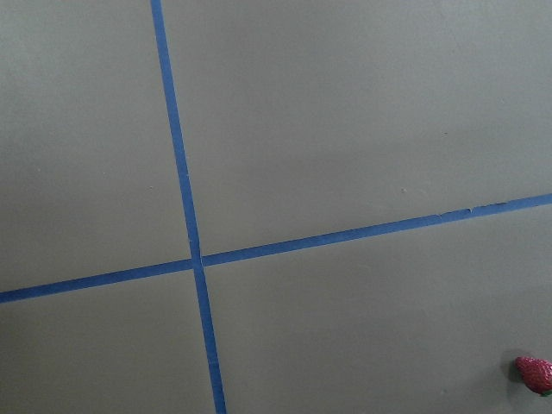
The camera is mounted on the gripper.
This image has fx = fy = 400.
Give the depth of the surface at (4, 134) relative to the camera. Report lengths in cm. Number only. -> 38.5
dist the surface at (4, 134) to the surface at (34, 47) in cm? Number only. -> 9.0
So how far is the surface at (44, 352) from the surface at (435, 317) in cm? Number only. -> 36.7
In this picture, how far from the camera is the surface at (34, 47) in cm? Number only. -> 39.3
